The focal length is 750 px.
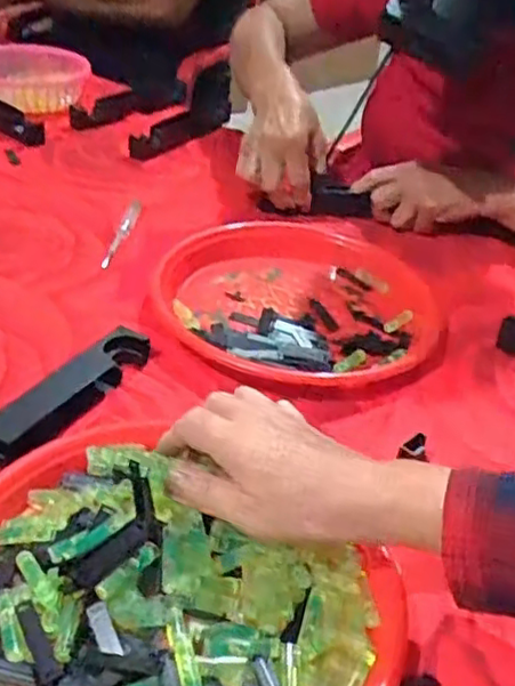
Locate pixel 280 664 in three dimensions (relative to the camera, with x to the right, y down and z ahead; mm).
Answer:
(12, 167, 381)

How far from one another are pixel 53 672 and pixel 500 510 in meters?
0.236

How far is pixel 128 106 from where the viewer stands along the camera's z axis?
103.1 centimetres

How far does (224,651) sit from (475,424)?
0.297 meters

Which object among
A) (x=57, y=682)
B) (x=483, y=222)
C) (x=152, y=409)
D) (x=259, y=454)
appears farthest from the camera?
(x=483, y=222)

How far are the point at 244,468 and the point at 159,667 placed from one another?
0.110 metres

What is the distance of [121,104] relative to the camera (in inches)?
40.48

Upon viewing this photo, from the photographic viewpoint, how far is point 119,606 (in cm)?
39.0

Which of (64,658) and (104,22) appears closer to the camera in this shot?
(64,658)

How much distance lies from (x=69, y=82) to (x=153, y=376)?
0.614 meters

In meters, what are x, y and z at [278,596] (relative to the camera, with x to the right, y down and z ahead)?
(0.011, 0.142, 0.413)

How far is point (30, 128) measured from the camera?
94.0 cm

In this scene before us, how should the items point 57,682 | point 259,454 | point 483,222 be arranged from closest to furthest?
point 57,682, point 259,454, point 483,222

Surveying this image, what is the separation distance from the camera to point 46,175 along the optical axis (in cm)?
88.6

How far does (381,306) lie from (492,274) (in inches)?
5.63

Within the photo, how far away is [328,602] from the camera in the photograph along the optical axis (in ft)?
1.345

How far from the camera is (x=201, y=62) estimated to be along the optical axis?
1.200 meters

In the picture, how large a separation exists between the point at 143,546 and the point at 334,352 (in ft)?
0.883

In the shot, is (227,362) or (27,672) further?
(227,362)

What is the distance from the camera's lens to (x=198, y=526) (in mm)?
436

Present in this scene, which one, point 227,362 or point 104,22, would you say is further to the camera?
point 104,22

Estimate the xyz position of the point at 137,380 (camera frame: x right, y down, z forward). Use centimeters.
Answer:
(-9.4, 3.0, 58.6)

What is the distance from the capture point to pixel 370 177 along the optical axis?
0.839 metres
